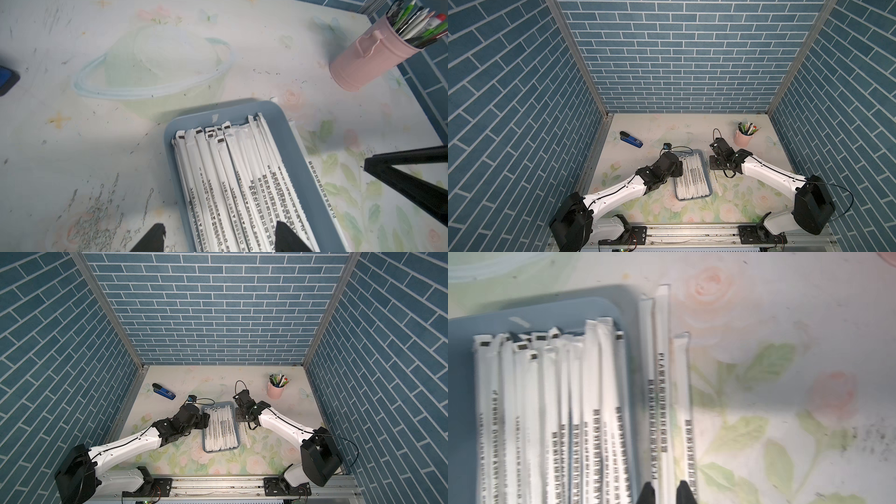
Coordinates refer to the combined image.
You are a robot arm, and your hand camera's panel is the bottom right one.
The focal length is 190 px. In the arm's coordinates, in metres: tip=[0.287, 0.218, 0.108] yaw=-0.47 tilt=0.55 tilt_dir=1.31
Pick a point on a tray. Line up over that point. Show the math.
Tray: pixel (452, 380)
Going straight down, the gripper lands at: (671, 440)
Gap right in the picture ≈ -0.219 m
Gap up in the picture ≈ 0.053 m
Picture right, in the arm's axes = (cos(yaw), sin(yaw)) = (cos(-0.47), sin(-0.47)) = (0.892, -0.453)
Picture up, in the arm's axes = (-sin(yaw), cos(yaw)) = (0.453, 0.892)
Move = gap right × picture right + gap up × picture up = -0.219 × (0.892, -0.453) + 0.053 × (0.453, 0.892) = (-0.171, 0.146) m
Target = tip + move = (0.287, 0.218) + (-0.171, 0.146) = (0.116, 0.364) m
Distance to move = √((-0.171)² + 0.146²) = 0.225 m
Lined up to begin with (within 0.02 m)? 0.225 ≥ 0.02, so no
